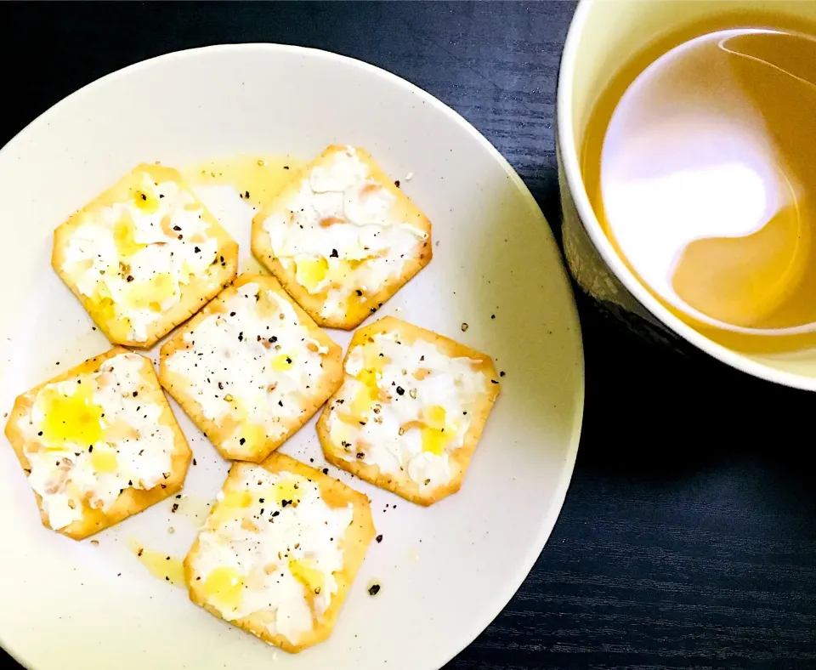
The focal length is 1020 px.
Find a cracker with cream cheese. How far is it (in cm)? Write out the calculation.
Pixel: (280, 551)
Endpoints: (240, 627), (320, 473)
Apparent size = sqrt((320 - 240)^2 + (627 - 473)^2) = 174 px
Actual size: about 5.3 cm
Distance = focal length * actual size / apparent size = 1020 * 5.3 / 174 = 31.1 cm
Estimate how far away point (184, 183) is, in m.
0.32
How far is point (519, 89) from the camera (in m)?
0.33
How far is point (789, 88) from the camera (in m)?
0.28
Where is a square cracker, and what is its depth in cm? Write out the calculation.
Pixel: (261, 521)
Endpoints: (268, 642), (295, 460)
Apparent size = sqrt((295 - 268)^2 + (642 - 460)^2) = 184 px
Actual size: about 5.5 cm
Distance = focal length * actual size / apparent size = 1020 * 5.5 / 184 = 30.5 cm
